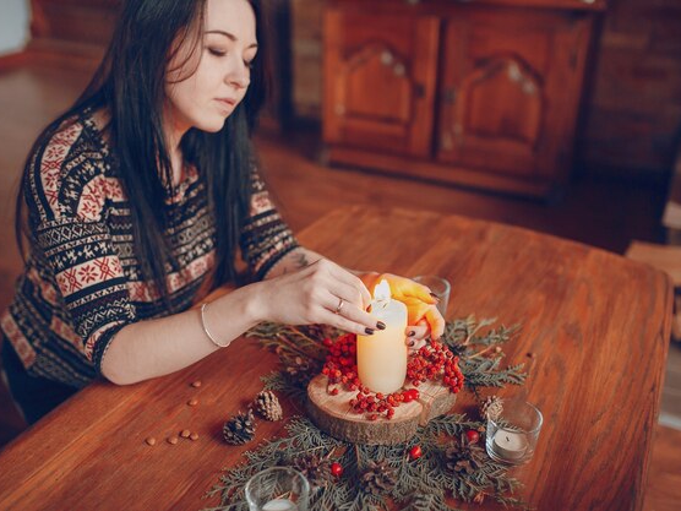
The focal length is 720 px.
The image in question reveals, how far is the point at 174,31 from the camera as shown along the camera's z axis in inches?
44.5

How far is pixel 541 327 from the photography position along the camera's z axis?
4.03 feet

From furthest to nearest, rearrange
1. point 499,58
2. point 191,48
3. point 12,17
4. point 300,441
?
point 12,17 → point 499,58 → point 191,48 → point 300,441

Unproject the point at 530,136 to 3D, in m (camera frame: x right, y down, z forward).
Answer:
(0.87, -0.54, 3.31)

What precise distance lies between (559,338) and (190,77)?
739 mm

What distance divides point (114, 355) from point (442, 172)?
2.71 metres

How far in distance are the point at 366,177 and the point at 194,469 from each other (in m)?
2.92

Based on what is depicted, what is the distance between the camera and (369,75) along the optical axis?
3508mm

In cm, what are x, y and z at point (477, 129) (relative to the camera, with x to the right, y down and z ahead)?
(64, -59, 340)

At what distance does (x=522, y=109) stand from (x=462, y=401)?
2.48 meters

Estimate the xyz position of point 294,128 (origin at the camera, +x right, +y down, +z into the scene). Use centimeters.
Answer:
(-28, -78, 443)

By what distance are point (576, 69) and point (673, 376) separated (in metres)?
1.66

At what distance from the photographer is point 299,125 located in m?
4.44

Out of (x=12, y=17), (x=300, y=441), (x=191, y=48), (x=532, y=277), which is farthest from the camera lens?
(x=12, y=17)

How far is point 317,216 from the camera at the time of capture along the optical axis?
129 inches

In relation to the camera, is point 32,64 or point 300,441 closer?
point 300,441

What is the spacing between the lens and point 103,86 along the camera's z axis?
126cm

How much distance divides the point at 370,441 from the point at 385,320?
6.2 inches

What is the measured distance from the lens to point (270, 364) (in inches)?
43.9

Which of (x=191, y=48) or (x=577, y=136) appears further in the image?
(x=577, y=136)

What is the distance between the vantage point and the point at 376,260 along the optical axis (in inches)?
56.1

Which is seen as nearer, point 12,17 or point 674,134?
point 674,134

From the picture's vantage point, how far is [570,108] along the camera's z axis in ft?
10.5
